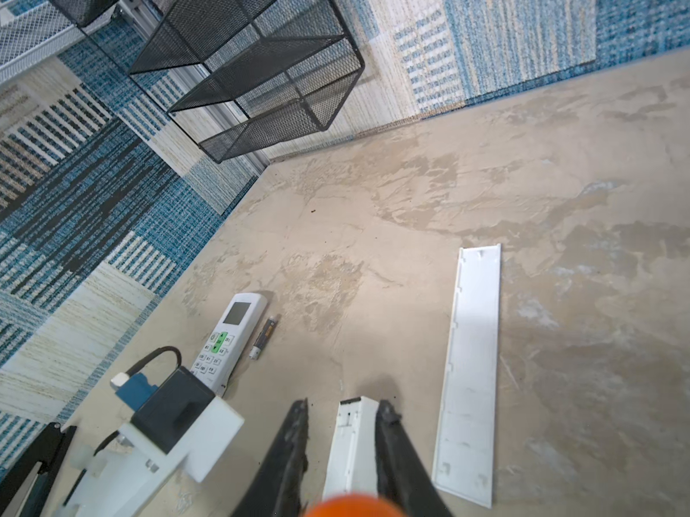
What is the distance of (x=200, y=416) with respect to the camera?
0.149 metres

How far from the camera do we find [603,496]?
125 millimetres

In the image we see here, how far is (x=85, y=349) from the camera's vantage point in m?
0.527

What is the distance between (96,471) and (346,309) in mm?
184

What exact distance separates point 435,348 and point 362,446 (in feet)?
0.250

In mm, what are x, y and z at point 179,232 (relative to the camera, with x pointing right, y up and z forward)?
(-358, 53, 625)

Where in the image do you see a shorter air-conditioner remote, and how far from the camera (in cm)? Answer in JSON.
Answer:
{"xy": [232, 341], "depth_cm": 30.6}

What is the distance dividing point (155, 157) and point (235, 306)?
427mm

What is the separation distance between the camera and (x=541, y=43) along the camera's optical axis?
30.9 centimetres

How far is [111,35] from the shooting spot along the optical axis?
0.523 m

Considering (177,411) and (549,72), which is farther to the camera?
(549,72)

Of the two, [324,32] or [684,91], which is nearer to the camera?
[684,91]

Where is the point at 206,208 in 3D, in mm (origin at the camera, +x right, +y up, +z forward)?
(-318, 108, 663)

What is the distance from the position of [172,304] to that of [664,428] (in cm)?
56.7

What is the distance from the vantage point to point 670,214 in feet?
0.566

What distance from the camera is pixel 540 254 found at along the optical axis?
7.87 inches

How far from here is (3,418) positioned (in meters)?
0.463

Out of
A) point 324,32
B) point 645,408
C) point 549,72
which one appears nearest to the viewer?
point 645,408
